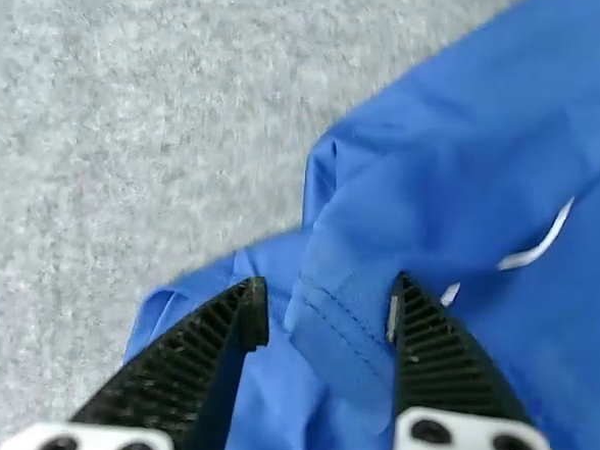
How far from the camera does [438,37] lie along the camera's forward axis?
8.19 inches

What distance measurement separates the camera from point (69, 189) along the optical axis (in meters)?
0.20

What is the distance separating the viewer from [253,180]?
20.3cm

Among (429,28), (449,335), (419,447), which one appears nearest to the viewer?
(419,447)

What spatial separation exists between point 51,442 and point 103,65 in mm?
178

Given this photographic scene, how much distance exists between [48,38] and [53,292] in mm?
114

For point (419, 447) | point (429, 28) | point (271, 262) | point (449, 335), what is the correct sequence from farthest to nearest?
point (429, 28)
point (271, 262)
point (449, 335)
point (419, 447)

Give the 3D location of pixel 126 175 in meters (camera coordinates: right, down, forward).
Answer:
(-0.077, -0.022, 0.204)

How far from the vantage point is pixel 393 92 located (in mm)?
187

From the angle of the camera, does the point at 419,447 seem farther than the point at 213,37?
No

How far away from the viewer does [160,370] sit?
92mm

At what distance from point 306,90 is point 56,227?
0.13 meters

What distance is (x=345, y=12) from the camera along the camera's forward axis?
8.20 inches

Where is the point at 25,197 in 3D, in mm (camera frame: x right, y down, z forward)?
(-123, -12, 204)

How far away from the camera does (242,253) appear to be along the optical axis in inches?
7.21

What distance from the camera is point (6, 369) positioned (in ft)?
0.67

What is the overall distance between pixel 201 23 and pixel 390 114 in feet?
0.31

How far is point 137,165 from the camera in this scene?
0.670ft

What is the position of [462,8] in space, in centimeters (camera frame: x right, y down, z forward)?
(7.3, -9.7, 20.9)

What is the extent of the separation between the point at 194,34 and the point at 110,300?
4.90 inches

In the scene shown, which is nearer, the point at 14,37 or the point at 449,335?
the point at 449,335

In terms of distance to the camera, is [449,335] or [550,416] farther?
[550,416]

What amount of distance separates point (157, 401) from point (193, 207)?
0.13 m
